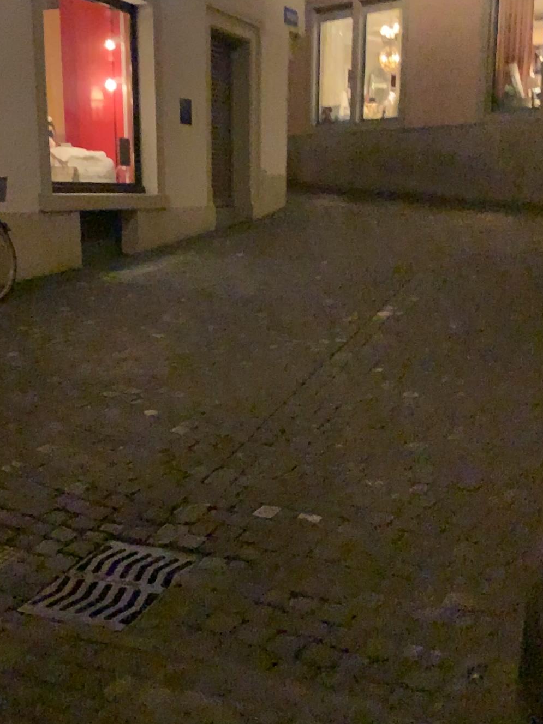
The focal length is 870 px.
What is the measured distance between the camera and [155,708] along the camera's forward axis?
2.10 metres

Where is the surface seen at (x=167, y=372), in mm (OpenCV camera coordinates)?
(-583, 63, 4837)

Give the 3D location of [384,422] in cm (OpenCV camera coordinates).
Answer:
(52, 28, 403)

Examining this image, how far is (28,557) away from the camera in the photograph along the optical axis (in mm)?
2946

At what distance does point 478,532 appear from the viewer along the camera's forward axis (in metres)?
2.92

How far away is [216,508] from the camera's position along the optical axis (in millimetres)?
3263

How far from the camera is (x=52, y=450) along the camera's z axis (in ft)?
12.4

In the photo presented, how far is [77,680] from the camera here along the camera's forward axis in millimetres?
2235

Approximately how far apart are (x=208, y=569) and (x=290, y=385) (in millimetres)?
1906

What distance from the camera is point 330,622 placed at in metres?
2.45

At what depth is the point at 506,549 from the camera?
2.78 metres

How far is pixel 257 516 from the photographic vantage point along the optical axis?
3181mm

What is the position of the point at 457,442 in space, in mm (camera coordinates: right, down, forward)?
(792, 344, 3717)
